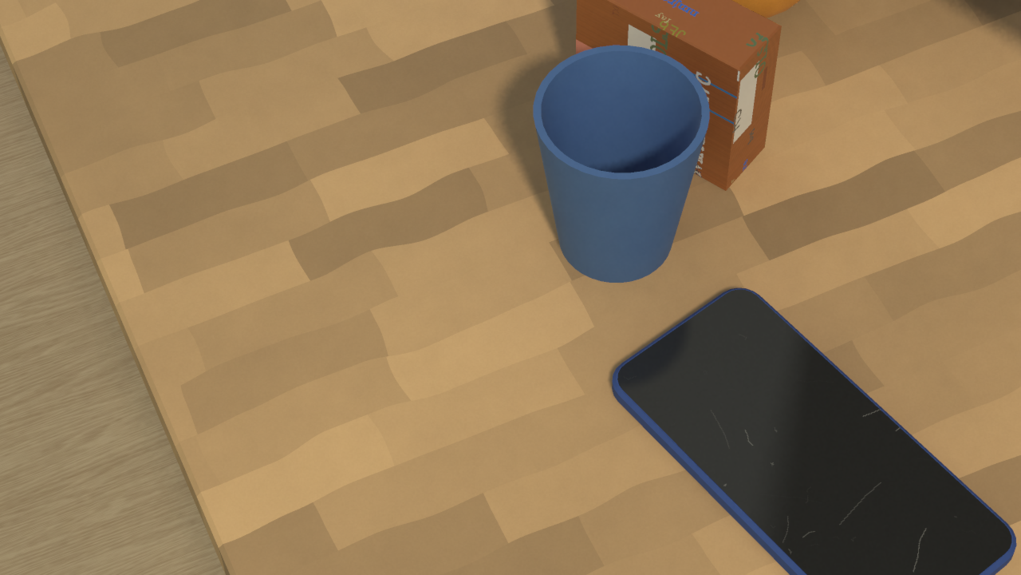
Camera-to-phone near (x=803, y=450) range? About 73.7 cm
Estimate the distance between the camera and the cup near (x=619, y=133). About 79.3 cm
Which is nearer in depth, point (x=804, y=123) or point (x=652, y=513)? Point (x=652, y=513)
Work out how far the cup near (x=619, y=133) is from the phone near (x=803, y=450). About 15.1 cm
